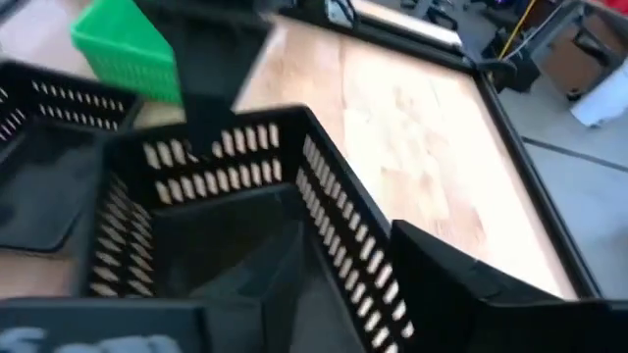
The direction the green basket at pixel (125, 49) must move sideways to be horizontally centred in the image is right.
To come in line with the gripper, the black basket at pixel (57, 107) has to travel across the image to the right.
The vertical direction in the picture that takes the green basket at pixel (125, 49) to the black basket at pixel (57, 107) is down.
